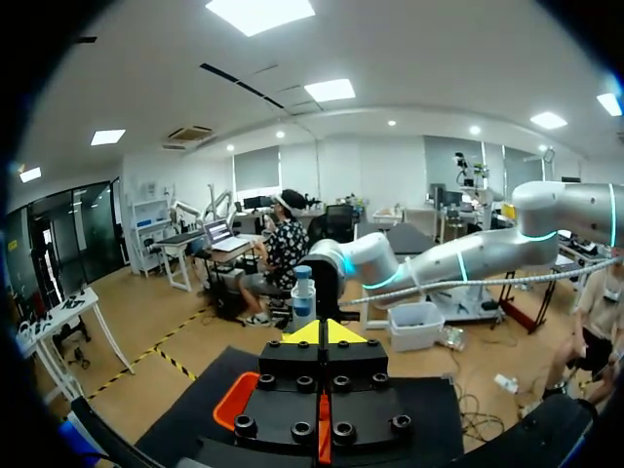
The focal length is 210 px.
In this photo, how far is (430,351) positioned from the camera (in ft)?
4.370

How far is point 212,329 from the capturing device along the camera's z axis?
175.1 cm

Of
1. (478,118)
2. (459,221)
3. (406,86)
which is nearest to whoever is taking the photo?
(406,86)

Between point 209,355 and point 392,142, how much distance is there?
16.812 feet

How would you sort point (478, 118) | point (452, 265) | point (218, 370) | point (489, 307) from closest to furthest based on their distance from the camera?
1. point (452, 265)
2. point (218, 370)
3. point (489, 307)
4. point (478, 118)

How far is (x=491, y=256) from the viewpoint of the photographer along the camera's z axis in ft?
0.979

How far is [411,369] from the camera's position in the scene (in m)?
1.208

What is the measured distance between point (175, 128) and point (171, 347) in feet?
10.793

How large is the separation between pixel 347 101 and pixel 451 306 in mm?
3167

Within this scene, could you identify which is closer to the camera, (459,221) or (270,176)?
(459,221)

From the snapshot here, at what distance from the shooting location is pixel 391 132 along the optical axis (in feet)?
13.259

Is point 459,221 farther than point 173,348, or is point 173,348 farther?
point 459,221

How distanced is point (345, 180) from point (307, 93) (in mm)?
2608

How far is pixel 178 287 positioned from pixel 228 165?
4.282 meters

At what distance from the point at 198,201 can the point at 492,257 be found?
5.665 meters

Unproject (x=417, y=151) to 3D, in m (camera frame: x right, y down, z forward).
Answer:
(2.263, -2.187, 4.180)

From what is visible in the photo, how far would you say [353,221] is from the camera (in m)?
2.966

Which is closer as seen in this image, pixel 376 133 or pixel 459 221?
pixel 459 221

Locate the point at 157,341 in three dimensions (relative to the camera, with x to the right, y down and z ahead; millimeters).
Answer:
(-1658, 986, 1410)

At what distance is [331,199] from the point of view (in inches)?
195.78

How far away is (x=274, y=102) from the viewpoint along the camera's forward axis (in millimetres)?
2532

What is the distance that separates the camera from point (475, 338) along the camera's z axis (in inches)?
51.68

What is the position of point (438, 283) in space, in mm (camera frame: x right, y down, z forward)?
(229, 78, 358)
